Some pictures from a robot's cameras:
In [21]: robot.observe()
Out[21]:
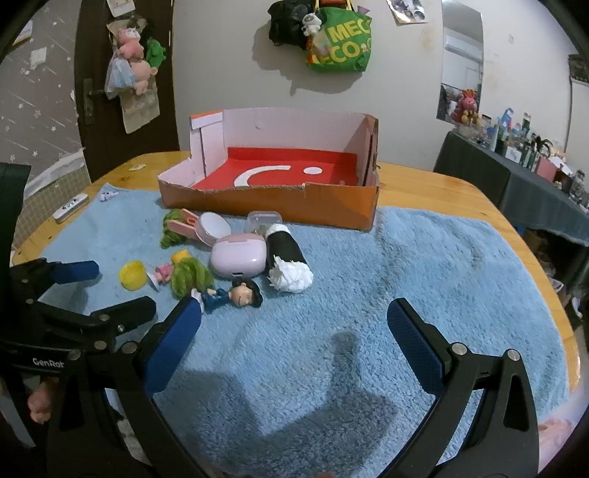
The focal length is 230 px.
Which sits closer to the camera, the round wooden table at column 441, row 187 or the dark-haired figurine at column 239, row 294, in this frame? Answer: The dark-haired figurine
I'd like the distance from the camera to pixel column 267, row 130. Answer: 39.8 cm
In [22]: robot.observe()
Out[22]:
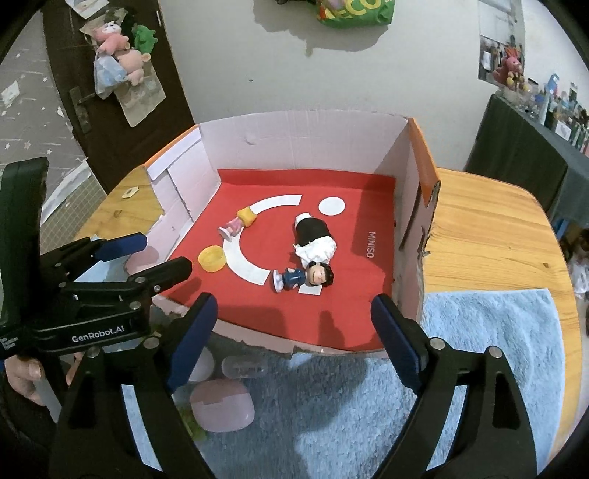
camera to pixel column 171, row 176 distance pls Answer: 25.0 cm
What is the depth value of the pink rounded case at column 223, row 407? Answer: 12.5 cm
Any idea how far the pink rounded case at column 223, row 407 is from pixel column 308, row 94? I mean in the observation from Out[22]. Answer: 127.8 cm
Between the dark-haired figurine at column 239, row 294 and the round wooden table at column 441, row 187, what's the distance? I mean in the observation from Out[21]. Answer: 43.0 cm
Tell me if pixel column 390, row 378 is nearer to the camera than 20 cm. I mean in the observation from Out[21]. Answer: Yep
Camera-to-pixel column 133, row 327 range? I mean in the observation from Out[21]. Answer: 10.7 cm
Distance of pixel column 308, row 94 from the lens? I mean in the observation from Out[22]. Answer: 104.8 cm
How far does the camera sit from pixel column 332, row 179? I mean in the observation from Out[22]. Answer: 28.5 cm
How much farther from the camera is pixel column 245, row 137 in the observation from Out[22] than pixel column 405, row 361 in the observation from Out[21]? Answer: 15.5 cm
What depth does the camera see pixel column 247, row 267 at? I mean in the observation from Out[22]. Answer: 23.2 cm
